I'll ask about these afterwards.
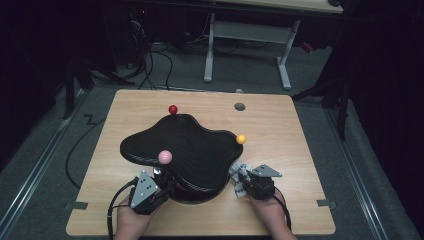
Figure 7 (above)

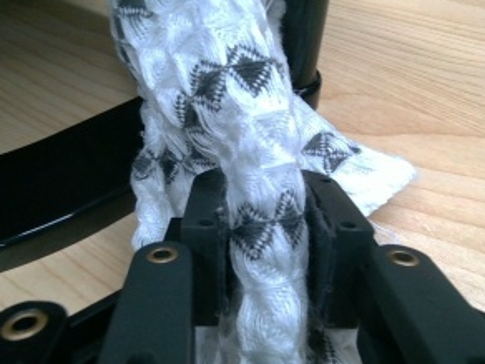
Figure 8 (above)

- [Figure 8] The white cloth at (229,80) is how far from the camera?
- Roughly 0.082 m from the viewpoint.
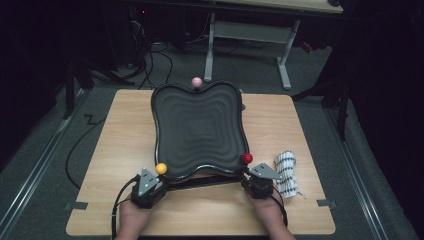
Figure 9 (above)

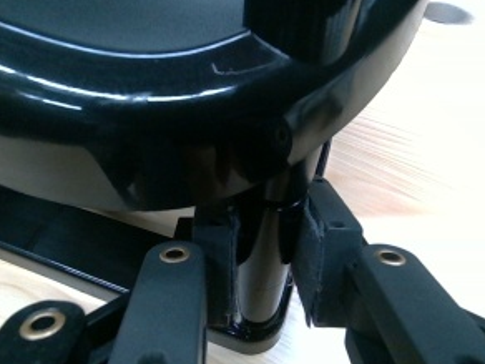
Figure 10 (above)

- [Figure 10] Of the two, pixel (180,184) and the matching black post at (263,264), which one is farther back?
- The matching black post at (263,264) is deeper.
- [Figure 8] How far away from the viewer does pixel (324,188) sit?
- Somewhere near 0.091 m.
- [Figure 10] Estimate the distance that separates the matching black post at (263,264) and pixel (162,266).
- Looks like 0.031 m.
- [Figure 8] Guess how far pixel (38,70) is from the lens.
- Its depth is about 0.166 m.
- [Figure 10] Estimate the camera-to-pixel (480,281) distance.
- That's 0.148 m.
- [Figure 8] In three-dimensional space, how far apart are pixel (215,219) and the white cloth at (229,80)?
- Roughly 0.032 m.
